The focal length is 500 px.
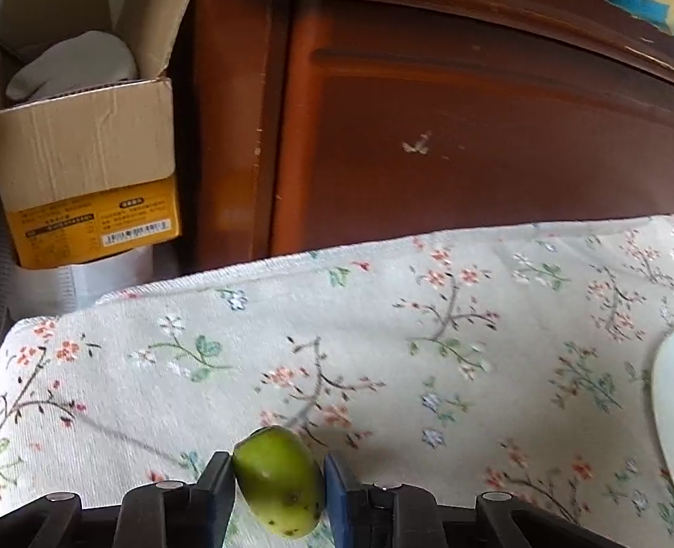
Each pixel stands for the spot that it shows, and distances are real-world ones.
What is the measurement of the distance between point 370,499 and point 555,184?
0.25 meters

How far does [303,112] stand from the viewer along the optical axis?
20.2 cm

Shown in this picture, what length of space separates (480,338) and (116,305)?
0.565 ft

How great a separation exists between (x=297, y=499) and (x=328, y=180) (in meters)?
0.14

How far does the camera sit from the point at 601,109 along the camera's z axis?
262 millimetres

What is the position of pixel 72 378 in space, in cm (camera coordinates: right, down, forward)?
(-10.5, 3.9, 17.6)

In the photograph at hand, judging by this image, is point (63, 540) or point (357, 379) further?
point (357, 379)

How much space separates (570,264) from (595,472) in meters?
0.14

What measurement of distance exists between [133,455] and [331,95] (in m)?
0.16

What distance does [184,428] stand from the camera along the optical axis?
0.575 feet

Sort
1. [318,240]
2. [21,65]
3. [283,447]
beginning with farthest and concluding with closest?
1. [21,65]
2. [318,240]
3. [283,447]

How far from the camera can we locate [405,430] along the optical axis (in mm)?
194

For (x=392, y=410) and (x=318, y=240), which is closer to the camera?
(x=392, y=410)

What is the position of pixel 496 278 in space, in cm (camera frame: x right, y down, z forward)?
(8.8, 0.1, 26.8)

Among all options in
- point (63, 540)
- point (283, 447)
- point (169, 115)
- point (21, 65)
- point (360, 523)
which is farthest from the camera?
point (21, 65)

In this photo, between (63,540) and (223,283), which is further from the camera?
(223,283)

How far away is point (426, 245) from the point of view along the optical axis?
0.891 ft

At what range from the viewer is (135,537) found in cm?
7.3

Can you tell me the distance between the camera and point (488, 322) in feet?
0.82

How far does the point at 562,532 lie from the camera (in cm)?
7.6

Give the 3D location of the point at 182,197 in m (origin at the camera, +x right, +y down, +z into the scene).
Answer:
(-0.119, -0.062, 0.377)

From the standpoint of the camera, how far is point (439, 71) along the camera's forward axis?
0.21m

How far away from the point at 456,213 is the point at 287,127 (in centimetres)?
11.2
